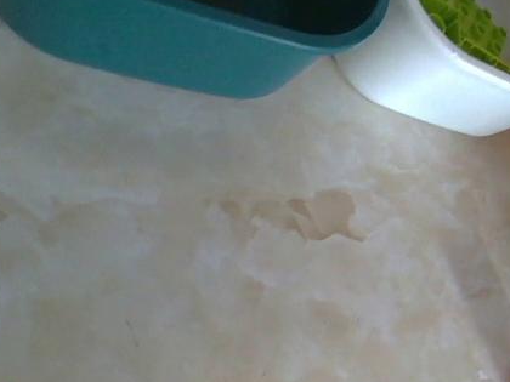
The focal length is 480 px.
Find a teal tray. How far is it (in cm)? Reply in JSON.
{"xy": [101, 16], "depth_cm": 15.3}
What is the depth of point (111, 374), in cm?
17.6
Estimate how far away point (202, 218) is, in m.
0.21
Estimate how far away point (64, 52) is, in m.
0.18
